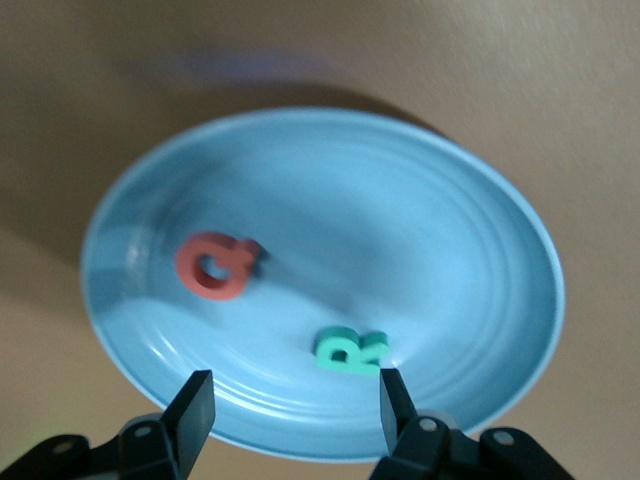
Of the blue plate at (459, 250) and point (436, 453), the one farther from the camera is the blue plate at (459, 250).
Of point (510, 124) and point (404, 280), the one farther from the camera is point (404, 280).
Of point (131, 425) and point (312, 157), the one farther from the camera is point (312, 157).
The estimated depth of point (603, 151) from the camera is 5.4 inches.
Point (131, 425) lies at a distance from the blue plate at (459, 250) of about 5.1 inches.
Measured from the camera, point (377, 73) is 5.0 inches away.
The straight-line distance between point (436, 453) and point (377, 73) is 4.5 inches.
